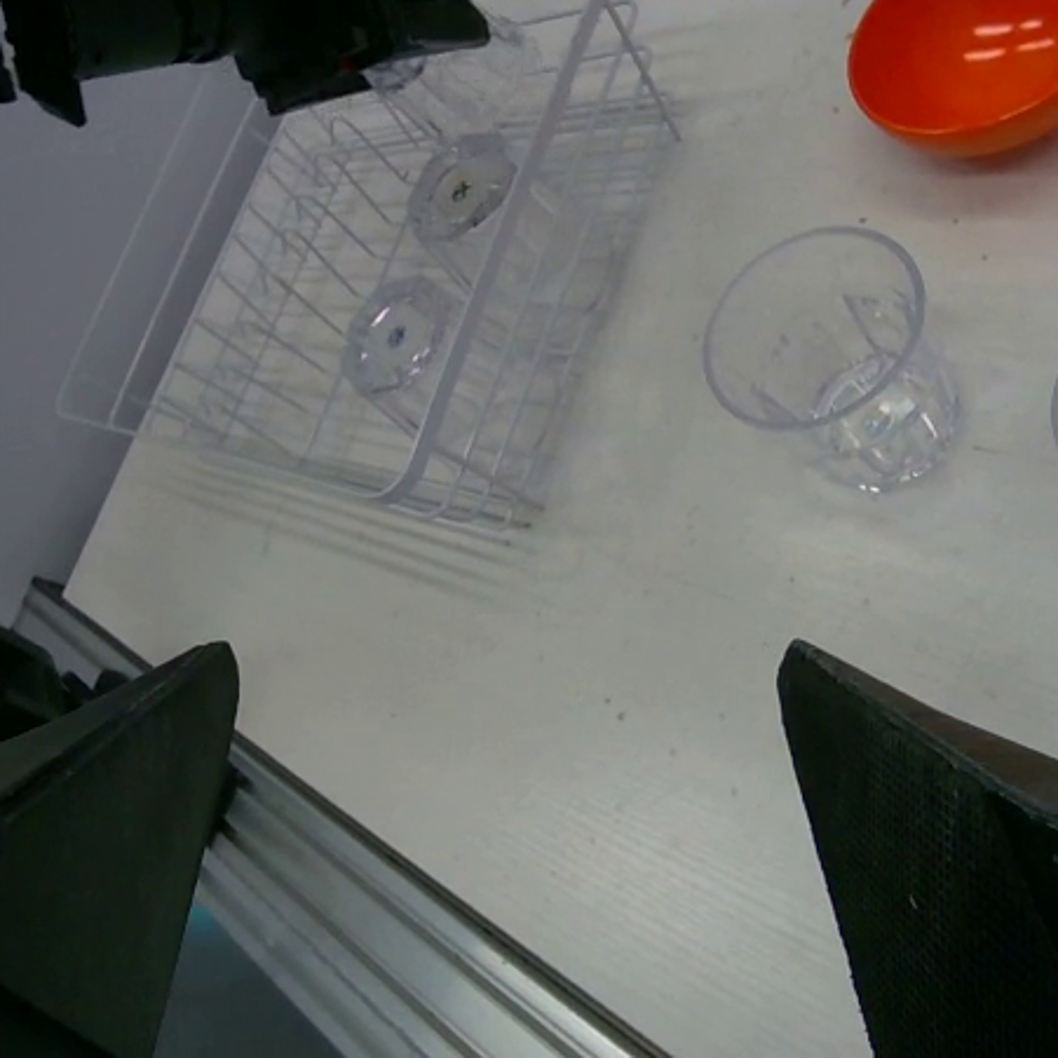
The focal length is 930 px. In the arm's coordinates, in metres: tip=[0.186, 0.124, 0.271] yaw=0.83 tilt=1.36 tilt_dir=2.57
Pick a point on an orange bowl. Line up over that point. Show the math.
Orange bowl: at (995, 36)
Spot straight below the gripper: (951, 791)
Offset right in the image ≈ 0.083 m
Offset up in the image ≈ 0.311 m
Image right, in the arm's axes = (cos(yaw), sin(yaw)) = (cos(0.83), sin(0.83)) = (0.675, 0.738)
Image up, in the arm's axes = (-sin(yaw), cos(yaw)) = (-0.738, 0.675)
Move = offset right × image right + offset up × image up = 0.083 × (0.675, 0.738) + 0.311 × (-0.738, 0.675) = (-0.173, 0.271) m
Target = tip + move = (0.186, 0.124) + (-0.173, 0.271) = (0.013, 0.395) m
Distance to move = √((-0.173)² + 0.271²) = 0.322 m
Lined up before moving (within 0.02 m)? 0.322 ≥ 0.02, so no
